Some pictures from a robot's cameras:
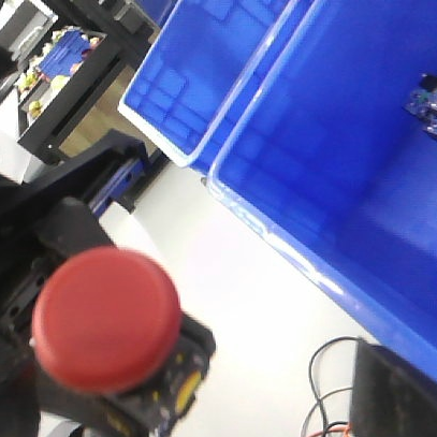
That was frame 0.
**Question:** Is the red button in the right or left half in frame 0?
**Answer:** left

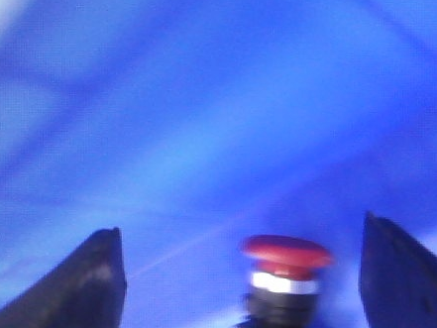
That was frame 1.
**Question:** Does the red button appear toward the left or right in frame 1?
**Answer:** right

